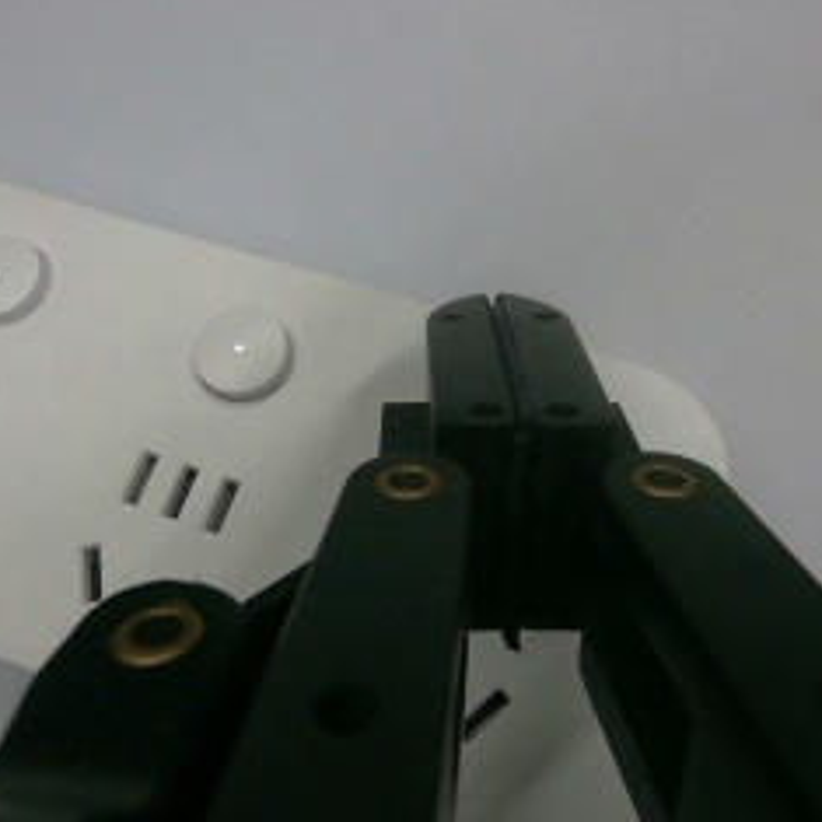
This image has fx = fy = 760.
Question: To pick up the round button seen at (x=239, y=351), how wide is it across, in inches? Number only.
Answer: 0.6

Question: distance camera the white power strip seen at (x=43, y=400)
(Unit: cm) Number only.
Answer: 11.2

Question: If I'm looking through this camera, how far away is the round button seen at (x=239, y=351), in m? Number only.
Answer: 0.113

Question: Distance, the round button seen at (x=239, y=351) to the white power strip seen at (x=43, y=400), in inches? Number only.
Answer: 1.2

